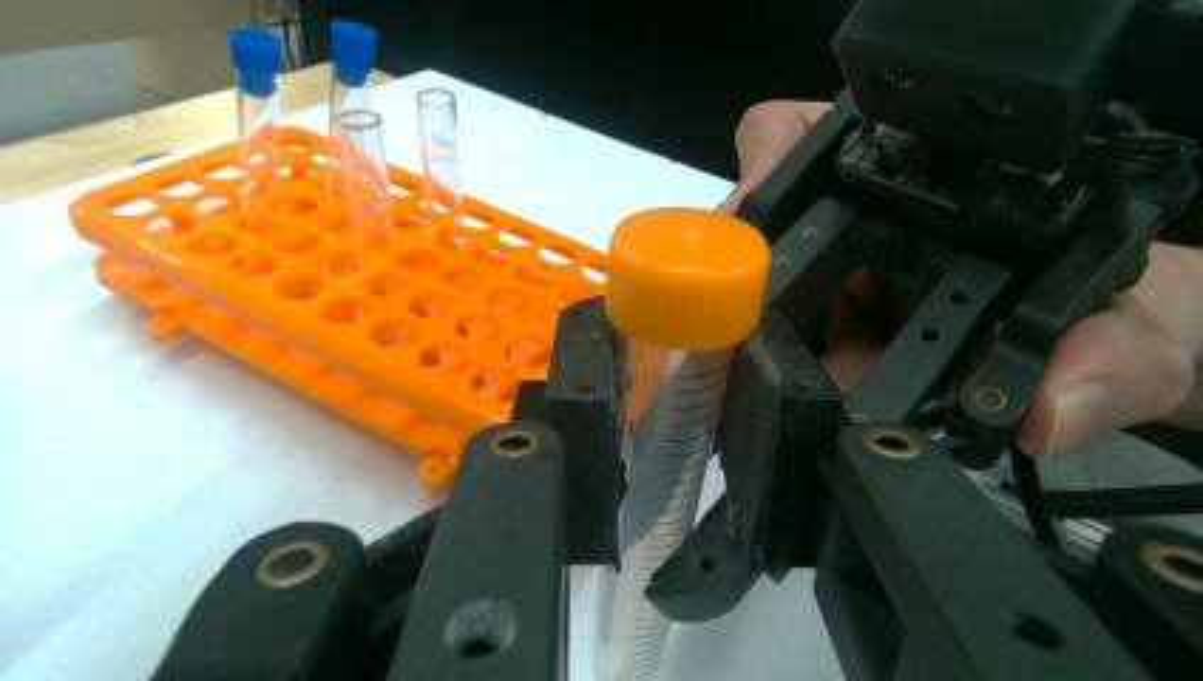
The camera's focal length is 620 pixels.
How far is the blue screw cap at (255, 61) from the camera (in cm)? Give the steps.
Actual span ≈ 1.6 cm
Edges: (234, 61), (282, 61)
Span in pixels = 282 - 234 = 48 px
Depth = focal length · actual span / span in pixels = 620 · 1.6 / 48 = 20.7 cm
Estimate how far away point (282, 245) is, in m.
0.26
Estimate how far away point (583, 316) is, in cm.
9.9
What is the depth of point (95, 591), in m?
0.19
